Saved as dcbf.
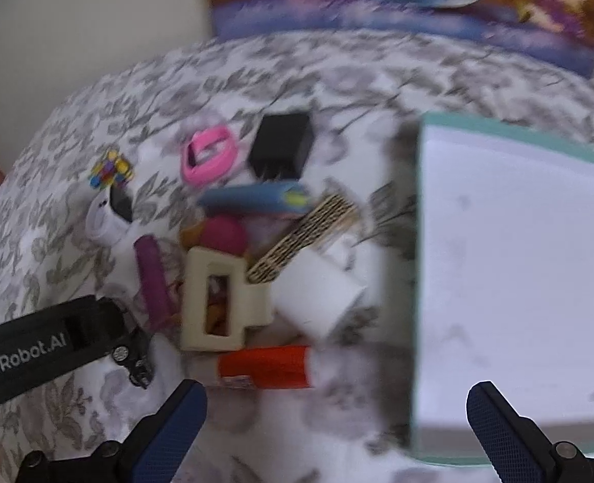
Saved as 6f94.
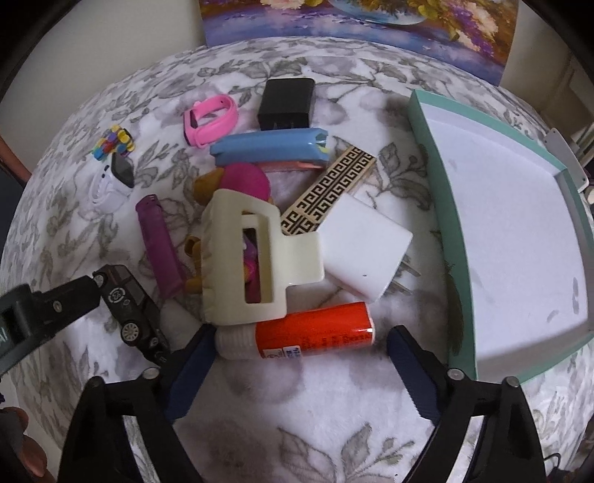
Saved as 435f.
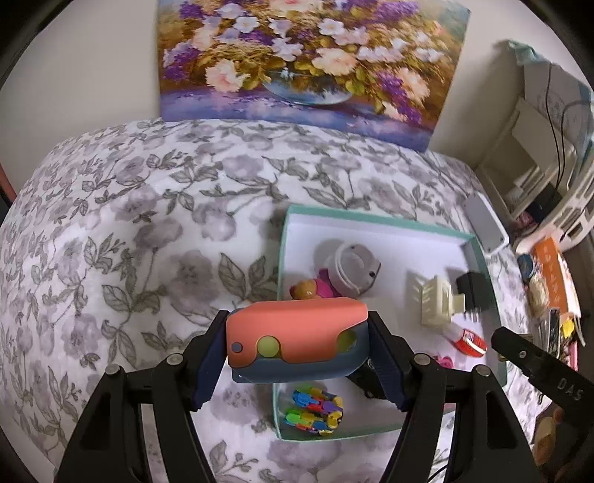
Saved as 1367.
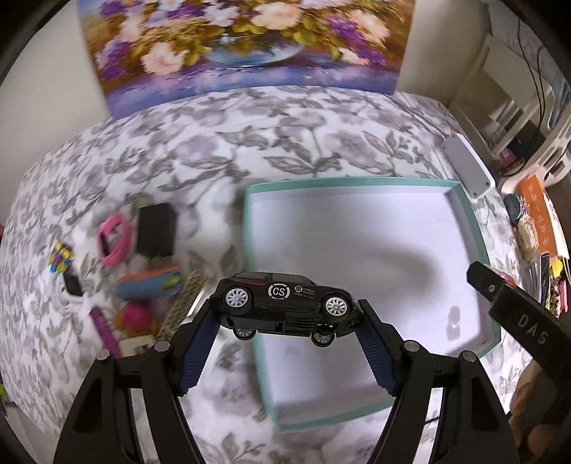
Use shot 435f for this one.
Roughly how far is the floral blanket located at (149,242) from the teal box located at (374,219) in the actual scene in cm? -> 28.0
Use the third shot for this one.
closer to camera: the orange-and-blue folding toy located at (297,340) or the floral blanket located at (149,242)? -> orange-and-blue folding toy
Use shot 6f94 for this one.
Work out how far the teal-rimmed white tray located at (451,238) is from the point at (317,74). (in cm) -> 22.4
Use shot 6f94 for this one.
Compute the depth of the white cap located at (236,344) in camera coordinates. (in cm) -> 10.0
